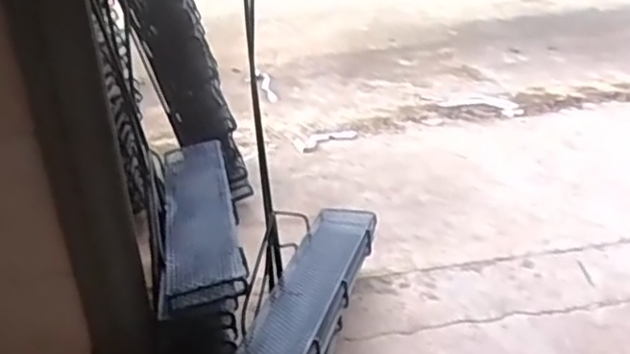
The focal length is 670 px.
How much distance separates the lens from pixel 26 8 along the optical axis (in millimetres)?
1052

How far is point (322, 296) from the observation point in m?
1.531

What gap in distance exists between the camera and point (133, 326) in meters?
1.360

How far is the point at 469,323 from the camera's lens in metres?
1.589

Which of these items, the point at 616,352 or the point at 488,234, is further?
the point at 488,234

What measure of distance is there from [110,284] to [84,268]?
59 mm

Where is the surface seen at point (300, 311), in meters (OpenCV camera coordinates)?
(-0.033, 0.296, 1.486)

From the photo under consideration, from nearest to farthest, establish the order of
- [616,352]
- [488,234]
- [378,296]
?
[616,352], [378,296], [488,234]

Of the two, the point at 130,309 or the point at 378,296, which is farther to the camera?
the point at 378,296

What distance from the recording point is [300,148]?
2820 mm

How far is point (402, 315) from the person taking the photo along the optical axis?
1633 mm

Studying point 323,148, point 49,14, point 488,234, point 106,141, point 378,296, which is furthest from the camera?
point 323,148

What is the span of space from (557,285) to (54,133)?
4.033 ft

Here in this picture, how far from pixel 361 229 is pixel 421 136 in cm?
117.6

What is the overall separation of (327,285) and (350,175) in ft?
3.041

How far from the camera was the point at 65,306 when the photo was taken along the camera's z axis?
4.413 ft

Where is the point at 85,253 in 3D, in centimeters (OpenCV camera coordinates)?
(-44.1, 14.7, 129.7)

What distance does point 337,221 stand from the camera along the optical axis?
5.718 feet

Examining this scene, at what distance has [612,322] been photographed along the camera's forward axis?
154.5 centimetres

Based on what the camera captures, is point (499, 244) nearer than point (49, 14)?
No

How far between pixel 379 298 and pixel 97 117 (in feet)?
2.786

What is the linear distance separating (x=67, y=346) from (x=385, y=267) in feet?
2.725

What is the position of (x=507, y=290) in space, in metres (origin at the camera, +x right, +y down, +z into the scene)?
(0.483, 0.285, 1.689)
